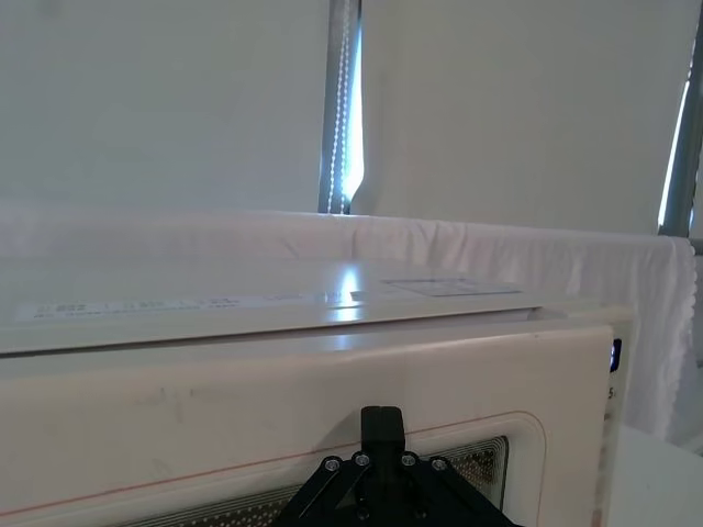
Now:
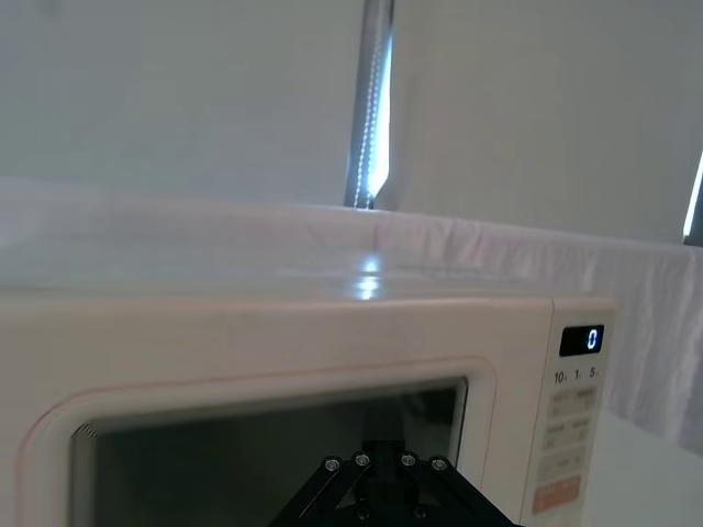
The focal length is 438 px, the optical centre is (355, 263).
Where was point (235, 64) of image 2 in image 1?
[192, 61]
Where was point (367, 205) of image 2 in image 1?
[342, 209]
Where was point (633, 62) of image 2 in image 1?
[605, 53]
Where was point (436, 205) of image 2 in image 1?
[415, 207]
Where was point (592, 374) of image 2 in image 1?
[610, 396]
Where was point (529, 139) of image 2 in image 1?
[507, 135]
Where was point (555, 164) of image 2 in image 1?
[533, 159]
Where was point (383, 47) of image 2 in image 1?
[352, 40]
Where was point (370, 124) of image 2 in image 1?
[341, 123]
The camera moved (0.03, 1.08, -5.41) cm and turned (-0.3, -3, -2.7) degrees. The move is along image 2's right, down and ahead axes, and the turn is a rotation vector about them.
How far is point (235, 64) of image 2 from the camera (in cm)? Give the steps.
Match in image 1: (192, 61)
Lens distortion: small
With the camera's turn undone = (192, 61) rotated by (0.3, 3, 2.7) degrees = (227, 55)
Parallax in y = 55 - 64 = -9 px, too small to triangulate
Depth ≈ 73.6 cm
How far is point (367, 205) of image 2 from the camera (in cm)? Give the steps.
Match in image 1: (342, 209)
Lens distortion: small
With the camera's turn undone = (342, 209) rotated by (0.3, 3, 2.7) degrees = (368, 207)
Parallax in y = 207 - 205 = 2 px, too small to triangulate
Depth ≈ 87.8 cm
